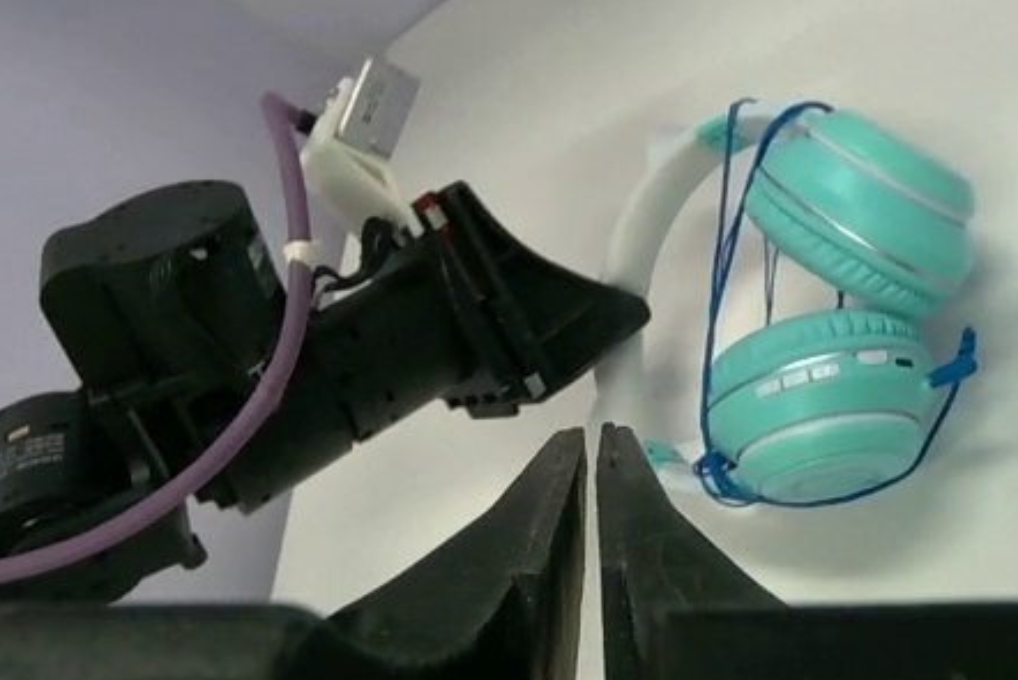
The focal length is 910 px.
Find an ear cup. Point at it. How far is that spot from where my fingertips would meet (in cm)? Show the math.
Where the fingertips would meet: at (592, 452), depth ≈ 14.9 cm
Ear cup: at (846, 199), depth ≈ 31.5 cm
Forward = object depth - fingertip depth = 31.5 - 14.9 = 16.6 cm
Right of the fingertips ≈ 8.2 cm
Down from the fingertips ≈ -6.6 cm
Distance = √(forward² + right² + down²) = √(16.6² + 8.2² + (-6.6)²) = 19.7 cm
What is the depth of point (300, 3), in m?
0.902
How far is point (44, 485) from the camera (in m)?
0.296
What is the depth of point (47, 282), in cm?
28.0
